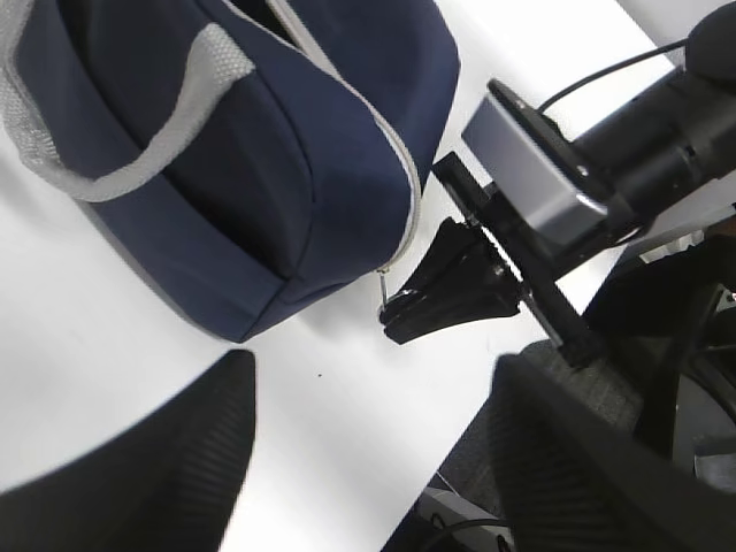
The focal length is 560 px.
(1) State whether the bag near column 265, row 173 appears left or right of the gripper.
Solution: left
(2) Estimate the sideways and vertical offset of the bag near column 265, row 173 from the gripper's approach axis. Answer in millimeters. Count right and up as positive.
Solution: [-40, 28]
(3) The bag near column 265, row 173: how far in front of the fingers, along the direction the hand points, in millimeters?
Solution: 99
